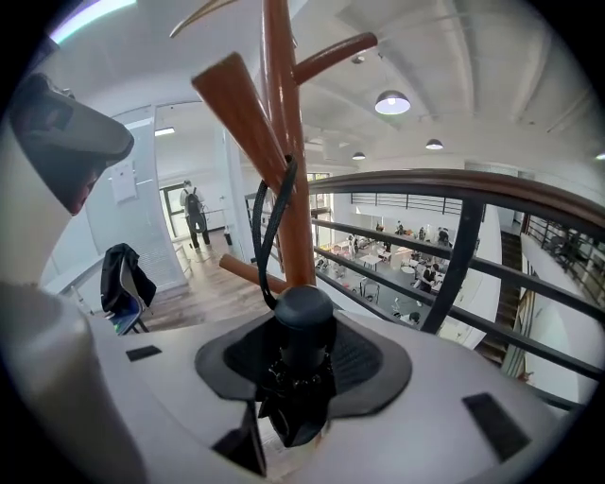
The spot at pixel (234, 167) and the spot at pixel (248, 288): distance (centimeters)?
156.4 cm

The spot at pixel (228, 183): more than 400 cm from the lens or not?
no

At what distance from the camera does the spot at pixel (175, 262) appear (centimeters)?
155.5 cm

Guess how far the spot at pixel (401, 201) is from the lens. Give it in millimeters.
4888 mm

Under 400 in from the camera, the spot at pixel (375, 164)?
yes

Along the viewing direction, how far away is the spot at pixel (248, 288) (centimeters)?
156.0 cm

